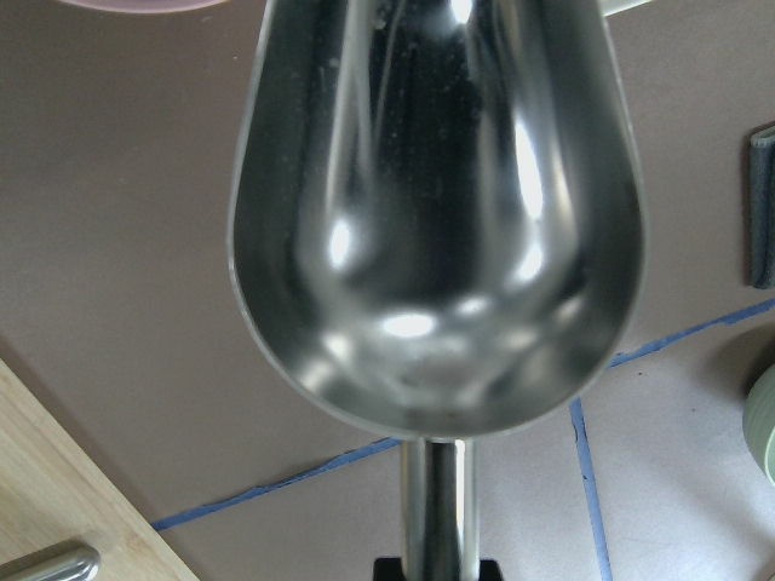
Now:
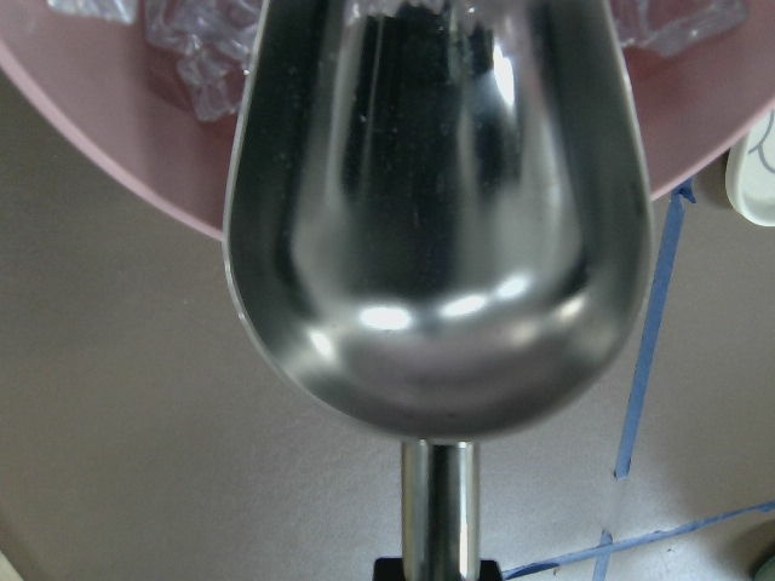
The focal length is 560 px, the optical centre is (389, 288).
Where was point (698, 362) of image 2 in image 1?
hidden
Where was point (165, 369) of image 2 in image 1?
[123, 240]
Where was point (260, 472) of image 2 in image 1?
[224, 324]
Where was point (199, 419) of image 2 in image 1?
[161, 280]
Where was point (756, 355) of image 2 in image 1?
[647, 156]
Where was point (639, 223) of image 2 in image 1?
moved
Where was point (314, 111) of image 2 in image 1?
moved
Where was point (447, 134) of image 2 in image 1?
moved
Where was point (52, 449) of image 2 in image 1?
[60, 318]
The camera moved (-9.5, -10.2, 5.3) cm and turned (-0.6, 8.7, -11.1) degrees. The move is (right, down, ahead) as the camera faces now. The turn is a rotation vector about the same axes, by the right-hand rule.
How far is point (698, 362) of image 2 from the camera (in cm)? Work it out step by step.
Same point in image 1: hidden, so can't triangulate
Depth by eye ≈ 32.8 cm
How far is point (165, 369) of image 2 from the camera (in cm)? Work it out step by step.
Same point in image 1: (123, 240)
Lens distortion: small
Without the rotation = (123, 240) rotated by (0.6, -8.7, 11.1) degrees = (27, 166)
Parallax in y = 166 - 369 = -203 px
Pixels from centre = 166 - 288 = -122 px
Depth = (focal length · move down - pixels from centre · move ahead) / parallax = (560 · (-10.2) - (-122) · 5.3) / (-203) = (-5712 - (-646.6)) / (-203) = -5065.4 / (-203) = 25.0 cm
